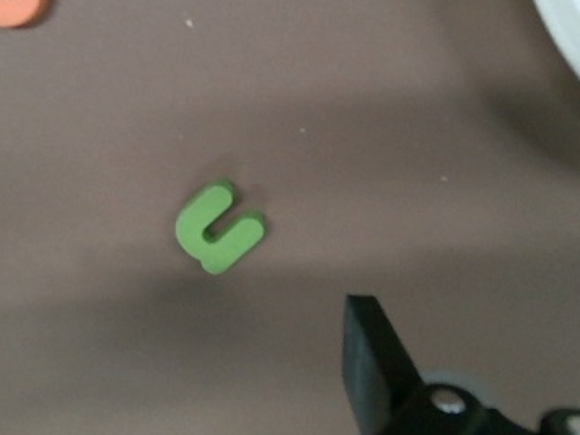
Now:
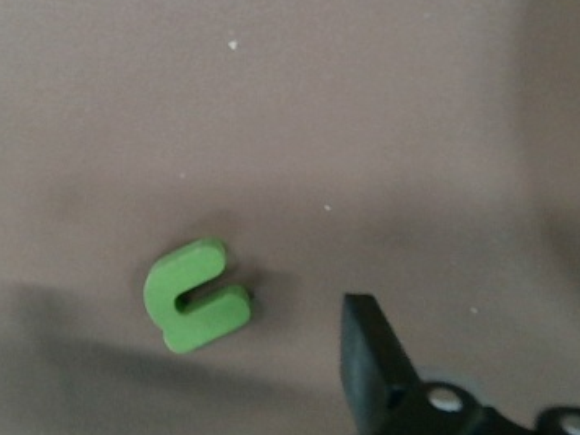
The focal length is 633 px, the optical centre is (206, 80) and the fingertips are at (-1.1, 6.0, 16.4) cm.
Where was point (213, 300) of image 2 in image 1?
[233, 226]
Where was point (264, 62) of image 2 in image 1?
[218, 29]
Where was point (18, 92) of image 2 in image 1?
[35, 108]
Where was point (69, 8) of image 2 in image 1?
[53, 32]
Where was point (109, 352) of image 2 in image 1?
[165, 287]
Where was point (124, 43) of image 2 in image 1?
[104, 46]
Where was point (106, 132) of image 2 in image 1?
[112, 120]
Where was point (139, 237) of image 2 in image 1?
[161, 193]
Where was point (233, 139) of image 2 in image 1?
[212, 97]
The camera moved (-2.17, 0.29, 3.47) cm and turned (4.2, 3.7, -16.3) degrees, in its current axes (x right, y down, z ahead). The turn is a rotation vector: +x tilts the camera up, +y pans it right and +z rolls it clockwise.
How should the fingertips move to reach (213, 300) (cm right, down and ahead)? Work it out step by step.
Same point in image 1: (233, 226)
Lens distortion: small
With the camera's turn undone = (233, 226) rotated by (-4.2, -3.7, 16.3) degrees = (143, 271)
Disparity in x = 143 - 213 = -70 px
Pixels from centre = 143 - 206 = -63 px
Depth = (focal length × move right - pixels from centre × move ahead) / disparity = (633 × (-2.17) - (-63) × 3.47) / (-70) = (-1373.61 - (-218.61)) / (-70) = -1155 / (-70) = 16.5 cm
Right of the camera = (x - centre x) × depth / focal length = (213 - 206) × 16.5 / 633 = 0.2 cm
Down from the camera = (y - centre y) × depth / focal length = (300 - 80) × 16.5 / 633 = 5.7 cm
From the fingertips = (right, down, depth) - fingertips = (0.2, 5.7, 16.5) - (-1.1, 6.0, 16.4) = (1.3, -0.3, 0.1) cm
Between the fingers? yes
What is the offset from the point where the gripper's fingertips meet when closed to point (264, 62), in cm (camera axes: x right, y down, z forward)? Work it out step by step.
Same point in image 1: (218, 29)
Lens distortion: small
With the camera's turn undone = (218, 29) rotated by (-4.2, -3.7, 16.3) degrees = (185, 75)
Disparity in x = 185 - 264 = -79 px
Pixels from centre = 185 - 206 = -21 px
Depth = (focal length × move right - pixels from centre × move ahead) / disparity = (633 × (-2.17) - (-21) × 3.47) / (-79) = (-1373.61 - (-72.87)) / (-79) = -1300.74 / (-79) = 16.5 cm
Right of the camera = (x - centre x) × depth / focal length = (264 - 206) × 16.5 / 633 = 1.5 cm
Down from the camera = (y - centre y) × depth / focal length = (62 - 80) × 16.5 / 633 = -0.5 cm
From the fingertips = (right, down, depth) - fingertips = (1.5, -0.5, 16.5) - (-1.1, 6.0, 16.4) = (2.6, -6.5, 0.1) cm
Between the fingers? no
